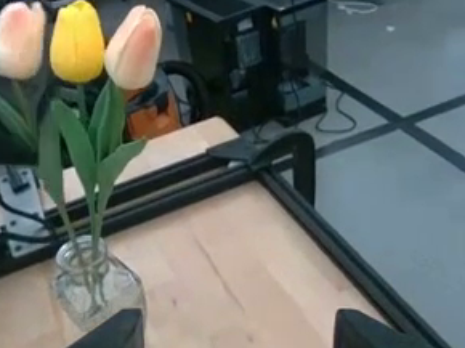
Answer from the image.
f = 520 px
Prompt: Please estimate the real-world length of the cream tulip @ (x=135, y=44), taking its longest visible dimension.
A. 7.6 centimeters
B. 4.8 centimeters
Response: B

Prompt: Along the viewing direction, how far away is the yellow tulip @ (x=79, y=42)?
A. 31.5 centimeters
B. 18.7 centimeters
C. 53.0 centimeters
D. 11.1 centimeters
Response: A

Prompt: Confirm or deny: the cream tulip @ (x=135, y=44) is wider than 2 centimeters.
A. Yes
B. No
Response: A

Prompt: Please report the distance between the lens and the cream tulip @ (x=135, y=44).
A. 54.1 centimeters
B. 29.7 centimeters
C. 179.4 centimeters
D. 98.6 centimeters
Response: B

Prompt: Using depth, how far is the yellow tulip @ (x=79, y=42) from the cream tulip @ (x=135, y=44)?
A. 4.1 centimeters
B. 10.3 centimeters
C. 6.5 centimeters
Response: A

